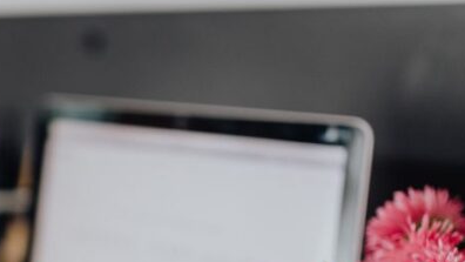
How far is the laptop screen from me, looking through this camera?
104.4 cm
